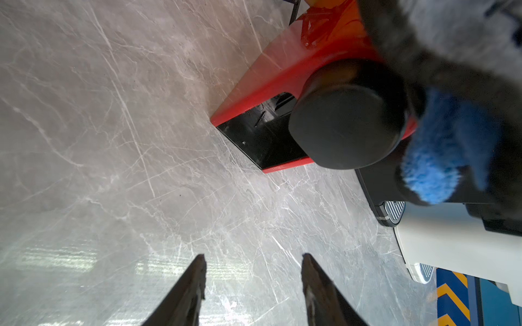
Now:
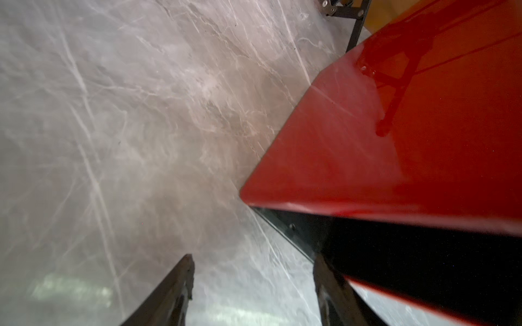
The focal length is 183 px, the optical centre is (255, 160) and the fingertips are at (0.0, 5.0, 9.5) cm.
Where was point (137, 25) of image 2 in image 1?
[137, 3]
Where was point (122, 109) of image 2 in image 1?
[133, 60]
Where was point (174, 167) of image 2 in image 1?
[168, 99]
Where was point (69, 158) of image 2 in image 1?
[107, 87]
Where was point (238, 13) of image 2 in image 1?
out of view
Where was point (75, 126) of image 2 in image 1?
[108, 69]
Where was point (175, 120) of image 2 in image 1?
[167, 70]
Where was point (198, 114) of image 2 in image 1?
[181, 67]
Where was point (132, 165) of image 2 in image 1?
[143, 95]
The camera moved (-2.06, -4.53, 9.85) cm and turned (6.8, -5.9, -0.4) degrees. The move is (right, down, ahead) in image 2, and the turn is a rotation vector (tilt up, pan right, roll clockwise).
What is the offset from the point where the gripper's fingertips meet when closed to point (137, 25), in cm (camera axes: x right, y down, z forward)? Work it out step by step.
In image 1: (137, 3)
Lens distortion: small
Without the rotation = (137, 3) rotated by (-6.8, 5.9, 0.4) degrees = (171, 44)
Disparity in x = 171 − 137 = 34 px
Pixels from centre = 171 − 255 = -84 px
Depth = (focal length × move right − pixels from centre × move ahead) / disparity = (183 × (-2.06) − (-84) × 9.85) / 34 = (-376.98 − (-827.4)) / 34 = 450.42 / 34 = 13.2 cm
Right of the camera ≈ -8.6 cm
Down from the camera ≈ -9.1 cm
From the fingertips = (right, down, depth) − fingertips = (-8.6, -9.1, 13.2) − (0.0, 5.0, 9.5) = (-8.6, -14.1, 3.7) cm
Is that point where the fingertips would close? no
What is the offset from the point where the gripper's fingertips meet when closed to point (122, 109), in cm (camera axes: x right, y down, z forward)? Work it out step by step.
In image 1: (133, 60)
Lens distortion: small
Without the rotation = (133, 60) rotated by (-6.8, 5.9, 0.4) degrees = (165, 91)
Disparity in x = 165 − 122 = 43 px
Pixels from centre = 165 − 255 = -90 px
Depth = (focal length × move right − pixels from centre × move ahead) / disparity = (183 × (-2.06) − (-90) × 9.85) / 43 = (-376.98 − (-886.5)) / 43 = 509.52 / 43 = 11.8 cm
Right of the camera ≈ -8.6 cm
Down from the camera ≈ -3.1 cm
From the fingertips = (right, down, depth) − fingertips = (-8.6, -3.1, 11.8) − (0.0, 5.0, 9.5) = (-8.6, -8.1, 2.3) cm
Is that point where the fingertips would close? no
